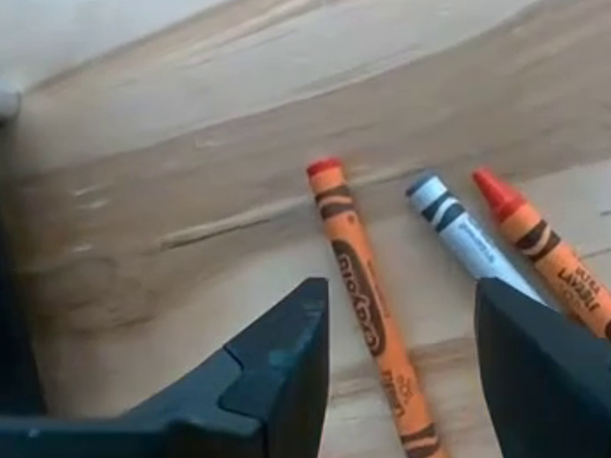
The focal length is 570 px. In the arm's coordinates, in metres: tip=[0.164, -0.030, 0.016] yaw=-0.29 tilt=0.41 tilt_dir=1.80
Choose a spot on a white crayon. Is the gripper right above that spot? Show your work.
White crayon: pixel (437, 206)
Where the gripper would land: (425, 286)
Offset right in the picture: about 0.003 m
Offset up in the picture: about 0.020 m
Picture right, in the arm's axes = (cos(yaw), sin(yaw)) = (cos(-0.29), sin(-0.29)) = (0.958, -0.286)
Picture up, in the arm's axes = (-sin(yaw), cos(yaw)) = (0.286, 0.958)
Move = offset right * picture right + offset up * picture up = 0.003 * (0.958, -0.286) + 0.020 * (0.286, 0.958) = (0.009, 0.018) m
Goal = tip + move = (0.164, -0.030) + (0.009, 0.018) = (0.173, -0.012) m
Distance to move = sqrt(0.009^2 + 0.018^2) = 0.02012 m
Lined up (within 0.02 m)? 0.02012 >= 0.02, so no
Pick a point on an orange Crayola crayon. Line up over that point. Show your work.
Orange Crayola crayon: pixel (346, 236)
Where the gripper would land: (425, 286)
Offset right in the picture: about -0.018 m
Offset up in the picture: about 0.012 m
Picture right, in the arm's axes = (cos(yaw), sin(yaw)) = (cos(-0.29), sin(-0.29)) = (0.958, -0.286)
Picture up, in the arm's axes = (-sin(yaw), cos(yaw)) = (0.286, 0.958)
Move = offset right * picture right + offset up * picture up = -0.018 * (0.958, -0.286) + 0.012 * (0.286, 0.958) = (-0.014, 0.017) m
Goal = tip + move = (0.164, -0.030) + (-0.014, 0.017) = (0.150, -0.013) m
Distance to move = sqrt((-0.014)^2 + 0.017^2) = 0.022 m
Lined up before the move (within 0.02 m)? 0.022 >= 0.02, so no
